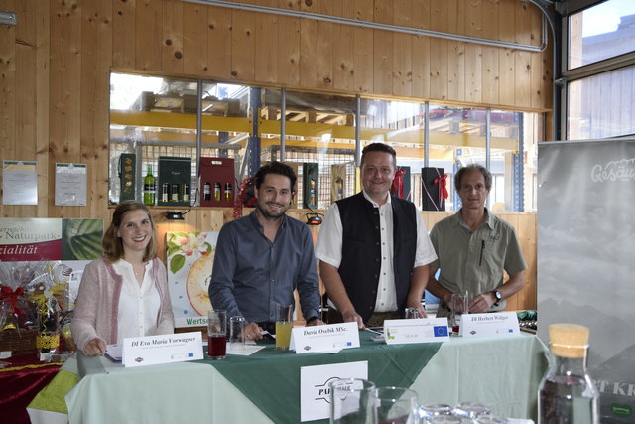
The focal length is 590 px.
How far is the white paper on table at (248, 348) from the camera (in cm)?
214.0
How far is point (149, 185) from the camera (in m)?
5.258
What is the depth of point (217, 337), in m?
2.000
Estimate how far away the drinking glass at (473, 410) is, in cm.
121.1
